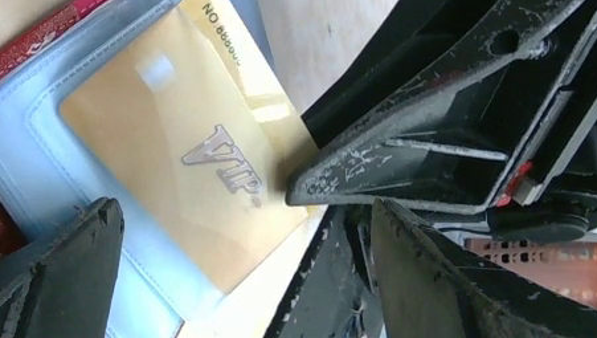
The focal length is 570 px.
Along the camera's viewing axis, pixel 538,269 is 77.3 cm out.
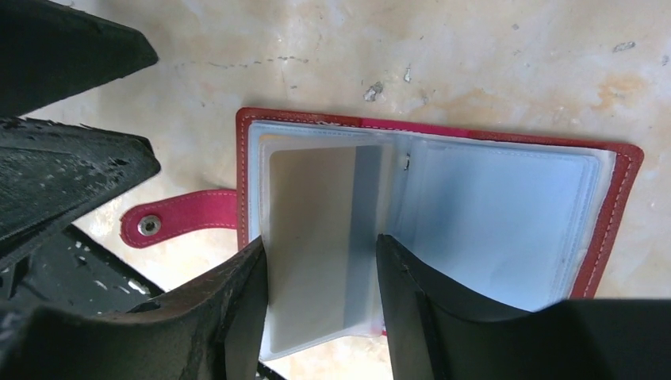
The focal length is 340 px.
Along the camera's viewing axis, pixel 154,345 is 4.8 cm out.
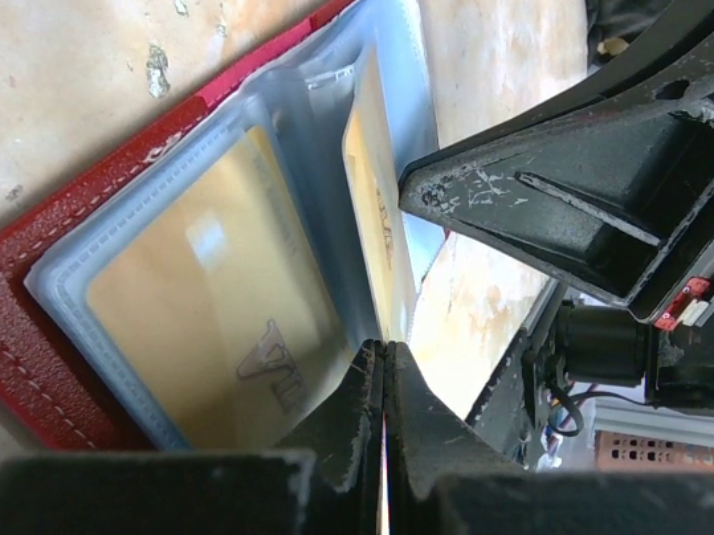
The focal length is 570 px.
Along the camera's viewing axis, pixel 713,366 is 36.3 cm out.
